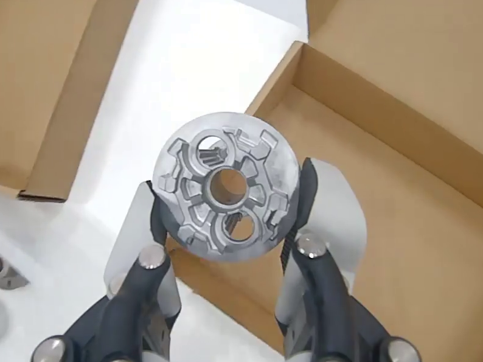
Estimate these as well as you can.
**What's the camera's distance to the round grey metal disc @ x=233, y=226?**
~116 mm

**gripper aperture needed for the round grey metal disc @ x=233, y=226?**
~56 mm

